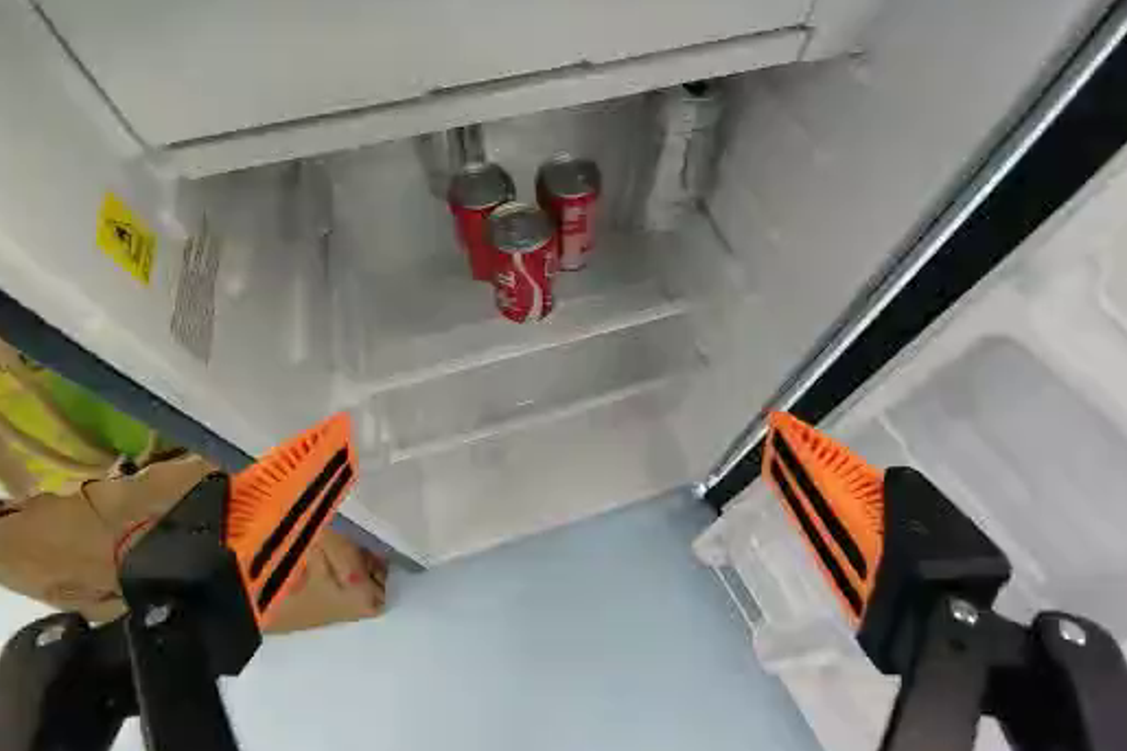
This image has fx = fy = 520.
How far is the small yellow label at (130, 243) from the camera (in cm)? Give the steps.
Physical size: about 3.1 cm
Edges: (99, 212), (153, 266)
Apparent size = sqrt((153 - 99)^2 + (266 - 212)^2) = 76 px
Depth = focal length * physical size / apparent size = 520 * 3.1 / 76 = 21.2 cm
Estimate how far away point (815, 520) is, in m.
0.145
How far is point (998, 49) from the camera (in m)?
0.237
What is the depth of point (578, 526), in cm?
74.8
